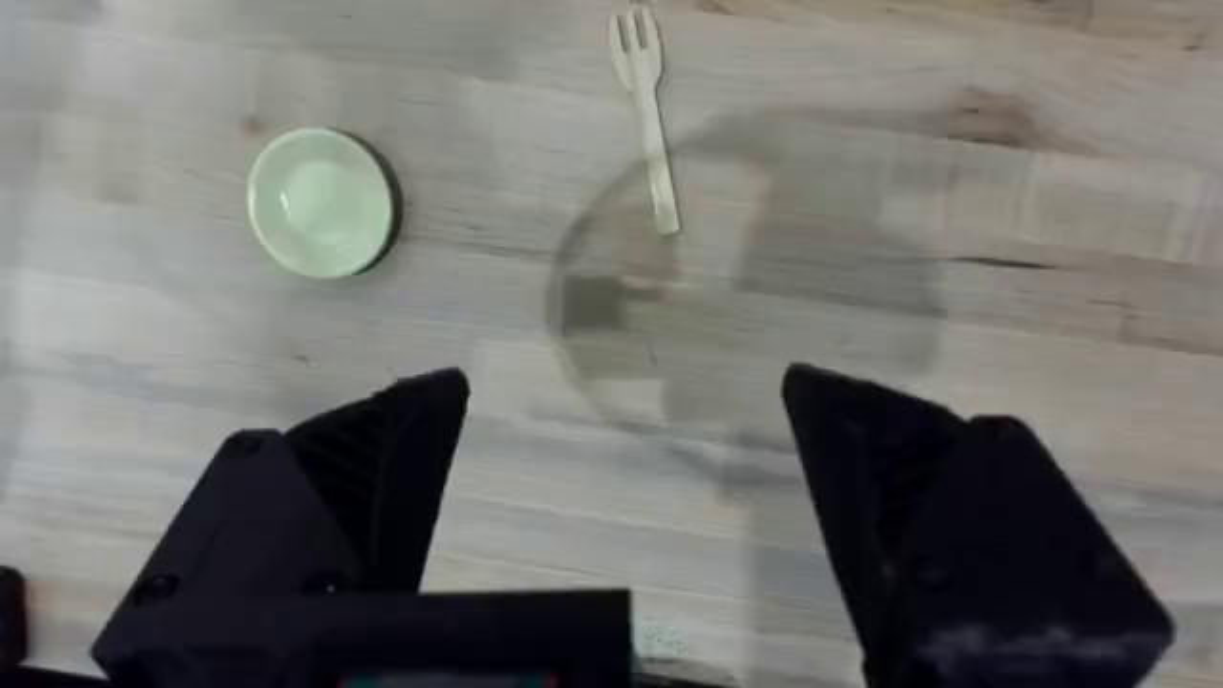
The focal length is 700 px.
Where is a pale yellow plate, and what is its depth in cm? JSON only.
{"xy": [320, 203], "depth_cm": 38.1}
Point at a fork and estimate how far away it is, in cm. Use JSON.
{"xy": [635, 27], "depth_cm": 35.3}
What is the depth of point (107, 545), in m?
0.44
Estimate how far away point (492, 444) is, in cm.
40.8
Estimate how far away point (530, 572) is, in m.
0.42
